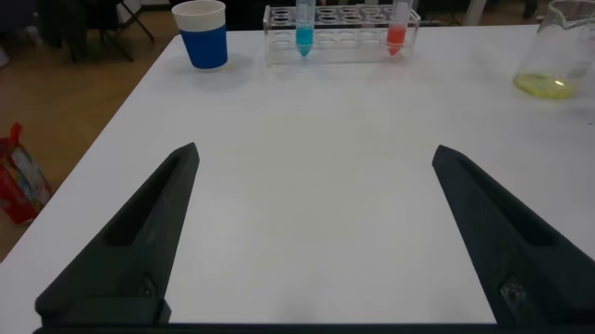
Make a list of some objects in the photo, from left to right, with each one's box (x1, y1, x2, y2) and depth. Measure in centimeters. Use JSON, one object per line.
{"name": "blue and white paper cup", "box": [172, 0, 228, 70], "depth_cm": 42.4}
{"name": "clear plastic tube rack", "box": [263, 5, 420, 65], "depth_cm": 56.0}
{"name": "tube with blue liquid", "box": [296, 0, 316, 57], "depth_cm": 46.4}
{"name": "tube with red liquid", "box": [387, 0, 413, 56], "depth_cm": 47.9}
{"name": "glass beaker", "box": [513, 0, 595, 99], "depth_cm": 37.0}

